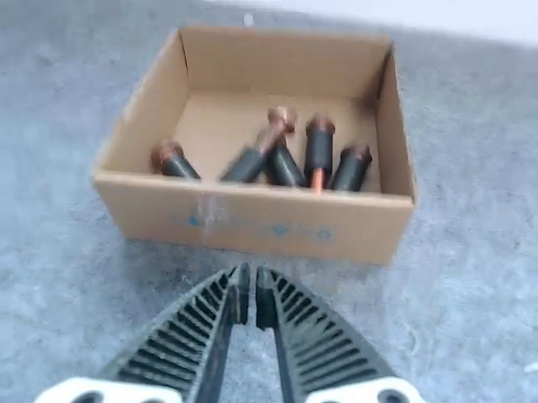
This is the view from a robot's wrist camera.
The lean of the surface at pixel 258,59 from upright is 1 degree.
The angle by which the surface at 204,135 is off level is 0 degrees.
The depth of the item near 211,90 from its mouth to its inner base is 50 mm.
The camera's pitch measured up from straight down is 40 degrees.
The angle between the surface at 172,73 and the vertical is 3 degrees.
